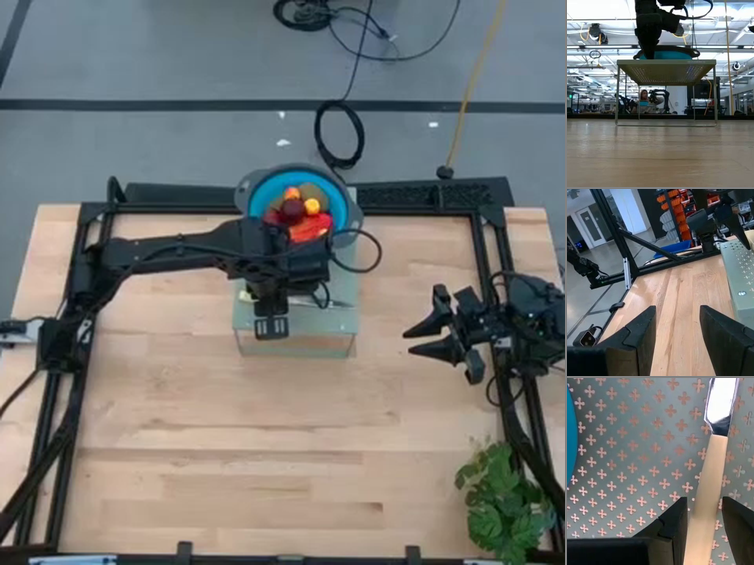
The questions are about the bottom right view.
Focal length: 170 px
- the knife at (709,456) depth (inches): 4
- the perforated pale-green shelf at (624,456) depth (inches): 4
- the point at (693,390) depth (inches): 4
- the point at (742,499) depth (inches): 4
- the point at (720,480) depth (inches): 4
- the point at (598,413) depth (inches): 4
